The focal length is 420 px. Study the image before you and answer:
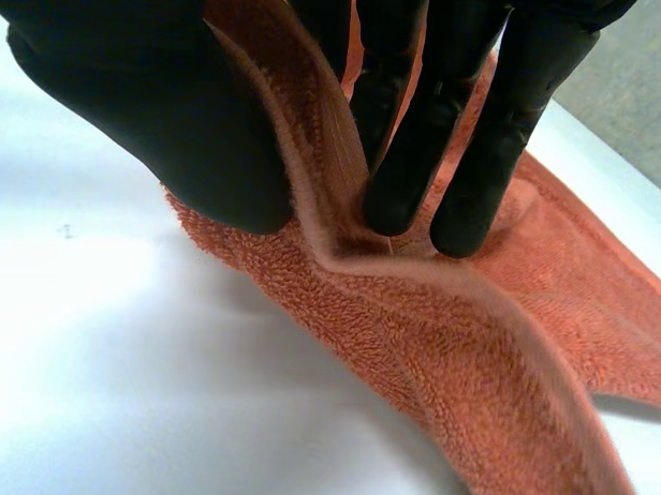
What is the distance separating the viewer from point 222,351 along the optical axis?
14.4 centimetres

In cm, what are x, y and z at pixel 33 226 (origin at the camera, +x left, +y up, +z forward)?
(10.7, 0.8, 15.1)

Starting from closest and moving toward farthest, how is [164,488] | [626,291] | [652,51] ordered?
[164,488]
[626,291]
[652,51]

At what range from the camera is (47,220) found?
0.508 feet

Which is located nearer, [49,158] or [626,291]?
[49,158]

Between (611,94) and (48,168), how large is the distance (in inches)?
31.64

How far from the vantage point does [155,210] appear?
0.572 ft

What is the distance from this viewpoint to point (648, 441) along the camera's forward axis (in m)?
0.201

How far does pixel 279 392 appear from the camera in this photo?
0.142 metres

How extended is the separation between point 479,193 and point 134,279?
0.119 metres

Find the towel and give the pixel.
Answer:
(439, 314)

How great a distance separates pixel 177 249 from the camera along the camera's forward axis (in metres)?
0.165

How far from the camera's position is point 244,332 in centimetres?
15.1

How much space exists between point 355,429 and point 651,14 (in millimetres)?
811

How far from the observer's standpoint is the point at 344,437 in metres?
0.140

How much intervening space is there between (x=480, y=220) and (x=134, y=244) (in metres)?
0.124

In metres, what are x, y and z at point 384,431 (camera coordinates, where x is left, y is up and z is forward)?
(-0.019, -0.064, 0.146)

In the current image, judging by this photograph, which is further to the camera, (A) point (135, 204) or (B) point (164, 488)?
(A) point (135, 204)
